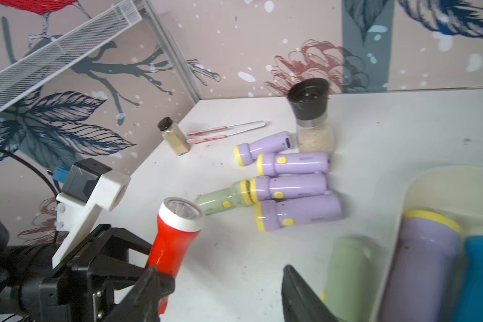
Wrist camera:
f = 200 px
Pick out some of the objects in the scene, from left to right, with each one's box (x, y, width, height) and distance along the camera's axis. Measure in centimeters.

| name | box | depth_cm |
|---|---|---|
| spice jar | [158, 117, 32, 39] | 54.0 |
| purple flashlight | [234, 131, 58, 35] | 41.7 |
| purple flashlight | [250, 173, 78, 30] | 33.6 |
| purple flashlight | [255, 191, 88, 41] | 29.6 |
| purple flashlight | [257, 152, 72, 24] | 36.5 |
| spice jar | [287, 78, 48, 76] | 31.2 |

